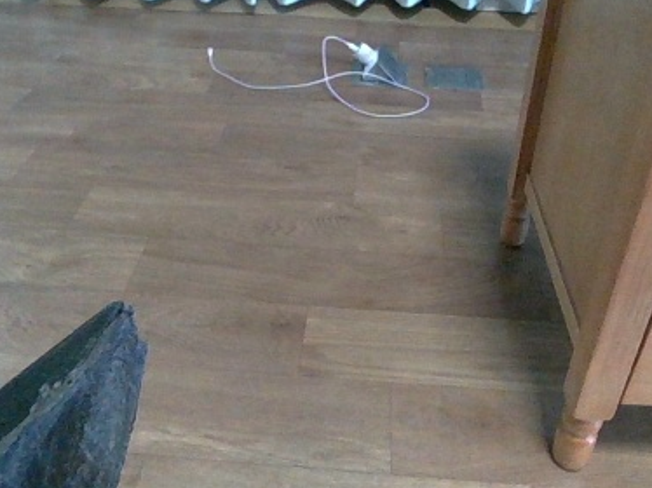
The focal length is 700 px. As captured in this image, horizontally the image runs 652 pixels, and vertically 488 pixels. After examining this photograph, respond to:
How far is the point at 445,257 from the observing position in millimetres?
970

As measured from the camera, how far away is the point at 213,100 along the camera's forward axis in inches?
51.86

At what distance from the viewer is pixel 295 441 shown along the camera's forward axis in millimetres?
730

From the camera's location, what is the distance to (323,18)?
166.3 centimetres

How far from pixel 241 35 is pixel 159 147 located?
510 millimetres

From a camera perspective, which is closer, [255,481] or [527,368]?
[255,481]

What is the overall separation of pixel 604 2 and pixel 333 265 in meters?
0.499

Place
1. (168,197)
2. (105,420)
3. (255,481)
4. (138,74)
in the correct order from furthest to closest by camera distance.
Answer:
(138,74) → (168,197) → (255,481) → (105,420)

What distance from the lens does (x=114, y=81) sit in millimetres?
1363

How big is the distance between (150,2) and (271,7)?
0.298 meters

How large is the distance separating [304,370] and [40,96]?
83.0 centimetres

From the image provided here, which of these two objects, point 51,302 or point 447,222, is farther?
point 447,222

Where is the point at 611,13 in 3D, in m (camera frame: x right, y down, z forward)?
(0.237, -0.192, 0.556)

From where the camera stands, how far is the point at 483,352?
82.9 centimetres

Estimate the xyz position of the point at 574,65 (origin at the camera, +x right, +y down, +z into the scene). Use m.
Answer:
(0.249, -0.179, 0.677)

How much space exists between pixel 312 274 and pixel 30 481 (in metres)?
0.864

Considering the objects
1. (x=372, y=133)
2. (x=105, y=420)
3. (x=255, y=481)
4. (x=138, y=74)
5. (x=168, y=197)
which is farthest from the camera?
(x=138, y=74)

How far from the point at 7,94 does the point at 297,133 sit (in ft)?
1.843

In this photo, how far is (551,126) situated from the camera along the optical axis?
0.781 metres

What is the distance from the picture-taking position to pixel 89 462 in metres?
0.087

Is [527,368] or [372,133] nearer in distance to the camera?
[527,368]

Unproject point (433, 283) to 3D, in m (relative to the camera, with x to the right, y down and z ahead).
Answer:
(0.143, 0.051, 0.928)

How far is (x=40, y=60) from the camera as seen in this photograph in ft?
4.693
